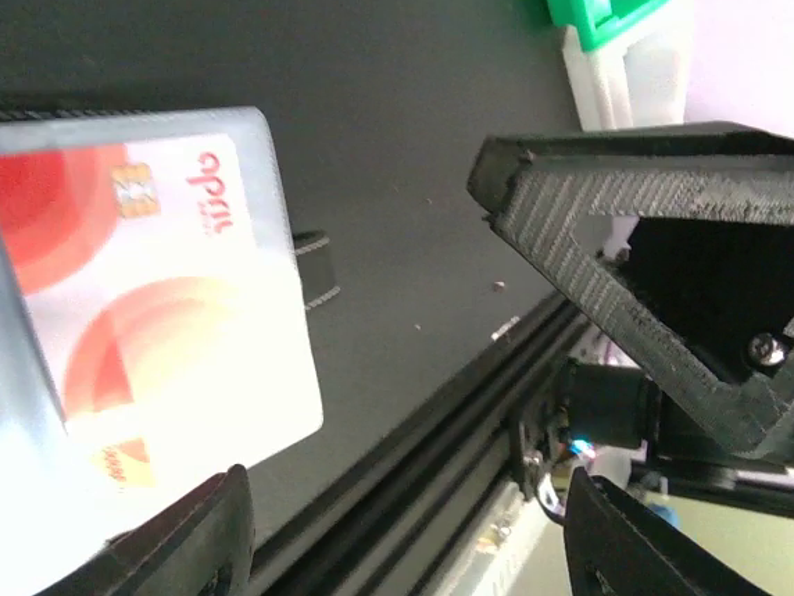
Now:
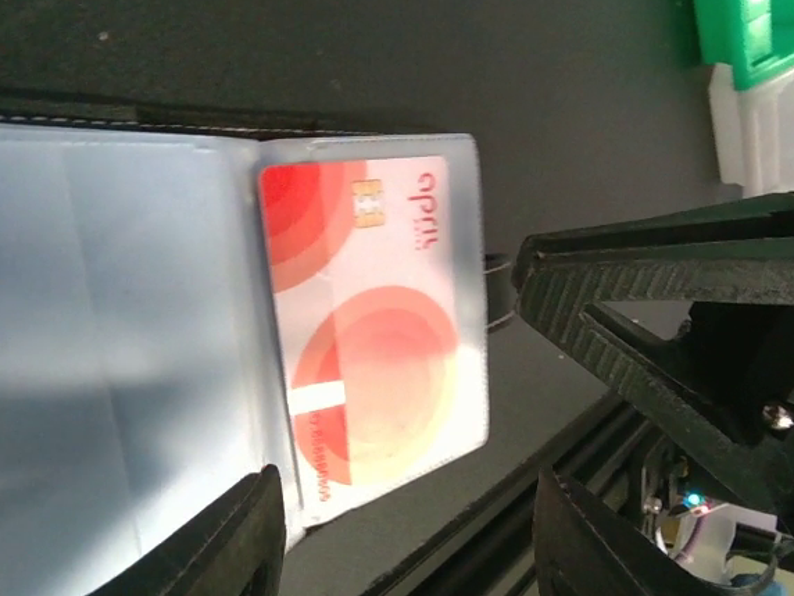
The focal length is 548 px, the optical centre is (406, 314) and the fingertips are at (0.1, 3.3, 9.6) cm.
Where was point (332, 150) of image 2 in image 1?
[79, 134]
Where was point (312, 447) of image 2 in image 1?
[102, 453]
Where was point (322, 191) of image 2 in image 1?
[70, 180]
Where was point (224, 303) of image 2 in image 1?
out of view
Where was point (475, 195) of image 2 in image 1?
[270, 173]
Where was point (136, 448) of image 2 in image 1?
out of view
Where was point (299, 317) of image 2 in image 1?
[61, 318]
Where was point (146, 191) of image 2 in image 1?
out of view
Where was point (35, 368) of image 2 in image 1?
out of view
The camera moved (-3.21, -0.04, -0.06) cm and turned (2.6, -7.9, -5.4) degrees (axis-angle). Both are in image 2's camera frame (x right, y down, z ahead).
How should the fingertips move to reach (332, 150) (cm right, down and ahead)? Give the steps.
Match in image 1: (79, 134)
Lens distortion: small
Without the rotation = (79, 134) rotated by (-2.6, 7.9, 5.4) degrees = (193, 148)
Disparity in x = 193 − 332 = -139 px
Pixels from centre = 193 − 406 = -213 px
Depth = (focal length × move right − pixels from centre × move ahead) / disparity = (548 × (-3.21) − (-213) × (-0.06)) / (-139) = (-1759.08 − 12.78) / (-139) = -1771.86 / (-139) = 12.7 cm
Right of the camera = (x − centre x) × depth / focal length = (332 − 406) × 12.7 / 548 = -1.7 cm
Down from the camera = (y − centre y) × depth / focal length = (150 − 314) × 12.7 / 548 = -3.8 cm
Offset = (right, down, depth) − fingertips = (-1.7, -3.8, 12.7) − (0.1, 3.3, 9.6) = (-1.8, -7.1, 3.1) cm
Between the fingers? no
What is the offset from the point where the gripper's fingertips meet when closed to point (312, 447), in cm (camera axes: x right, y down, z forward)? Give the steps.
Match in image 1: (102, 453)
Lens distortion: small
Without the rotation = (102, 453) rotated by (-2.6, 7.9, 5.4) degrees = (180, 445)
Disparity in x = 180 − 312 = -132 px
Pixels from centre = 180 − 406 = -226 px
Depth = (focal length × move right − pixels from centre × move ahead) / disparity = (548 × (-3.21) − (-226) × (-0.06)) / (-132) = (-1759.08 − 13.56) / (-132) = -1772.64 / (-132) = 13.4 cm
Right of the camera = (x − centre x) × depth / focal length = (312 − 406) × 13.4 / 548 = -2.3 cm
Down from the camera = (y − centre y) × depth / focal length = (447 − 314) × 13.4 / 548 = 3.3 cm
Offset = (right, down, depth) − fingertips = (-2.3, 3.3, 13.4) − (0.1, 3.3, 9.6) = (-2.4, 0.0, 3.8) cm
Between the fingers? no
